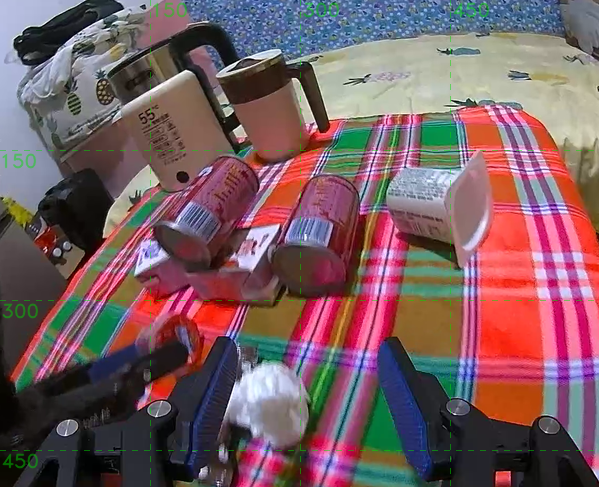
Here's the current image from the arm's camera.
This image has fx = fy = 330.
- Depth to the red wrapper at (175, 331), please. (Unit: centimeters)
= 21.5
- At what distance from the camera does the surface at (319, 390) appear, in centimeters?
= 17.3
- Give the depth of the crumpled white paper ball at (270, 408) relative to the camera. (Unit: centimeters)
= 14.5
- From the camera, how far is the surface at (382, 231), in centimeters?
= 25.3
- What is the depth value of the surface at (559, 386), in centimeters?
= 12.0
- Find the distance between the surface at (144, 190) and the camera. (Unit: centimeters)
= 74.9
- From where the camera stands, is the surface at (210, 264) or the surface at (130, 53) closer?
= surface at (210, 264)
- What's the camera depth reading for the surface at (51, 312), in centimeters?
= 34.8
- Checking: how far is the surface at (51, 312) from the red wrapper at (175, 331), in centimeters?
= 28.9
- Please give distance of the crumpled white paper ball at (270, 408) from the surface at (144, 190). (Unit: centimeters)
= 74.5
